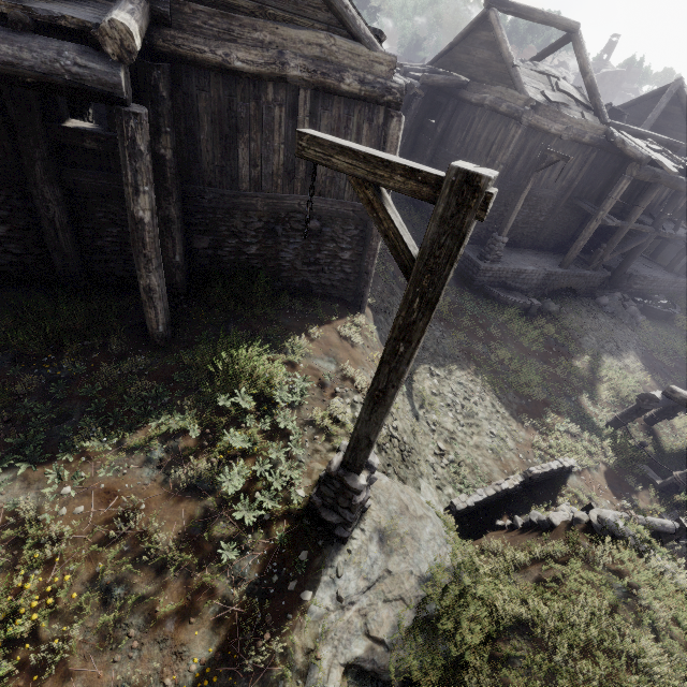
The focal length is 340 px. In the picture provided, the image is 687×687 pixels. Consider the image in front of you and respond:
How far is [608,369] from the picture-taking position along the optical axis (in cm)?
1438

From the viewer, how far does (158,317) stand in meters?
6.53

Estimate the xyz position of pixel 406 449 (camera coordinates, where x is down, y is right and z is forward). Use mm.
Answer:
(2353, 1398, 7645)

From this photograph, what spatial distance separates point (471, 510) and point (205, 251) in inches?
343

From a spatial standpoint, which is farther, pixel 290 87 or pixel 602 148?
pixel 602 148

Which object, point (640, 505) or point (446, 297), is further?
point (446, 297)

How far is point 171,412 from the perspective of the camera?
5.78 meters

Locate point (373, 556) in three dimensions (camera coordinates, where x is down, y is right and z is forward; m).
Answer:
(3.04, 0.42, 4.91)

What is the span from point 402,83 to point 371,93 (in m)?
0.73

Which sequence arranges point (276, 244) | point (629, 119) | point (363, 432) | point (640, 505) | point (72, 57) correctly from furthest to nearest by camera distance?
point (629, 119), point (640, 505), point (276, 244), point (72, 57), point (363, 432)

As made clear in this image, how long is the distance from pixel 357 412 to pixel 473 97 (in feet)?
54.6

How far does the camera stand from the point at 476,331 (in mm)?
13891

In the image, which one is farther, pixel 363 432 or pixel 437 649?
pixel 437 649

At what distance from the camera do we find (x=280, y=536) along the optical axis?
457cm

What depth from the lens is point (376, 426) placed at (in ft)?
12.4

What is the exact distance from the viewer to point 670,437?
42.8ft

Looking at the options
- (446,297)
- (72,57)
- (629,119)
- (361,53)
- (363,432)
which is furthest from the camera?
(629,119)

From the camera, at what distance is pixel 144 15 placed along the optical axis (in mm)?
5012

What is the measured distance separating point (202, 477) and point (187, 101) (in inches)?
266

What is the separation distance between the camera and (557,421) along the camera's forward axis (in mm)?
11766

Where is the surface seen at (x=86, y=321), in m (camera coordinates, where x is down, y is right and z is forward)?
(-0.43, -4.99, 6.67)

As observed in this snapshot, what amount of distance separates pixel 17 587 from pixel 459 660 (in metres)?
5.30

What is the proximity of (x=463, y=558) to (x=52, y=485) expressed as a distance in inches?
235
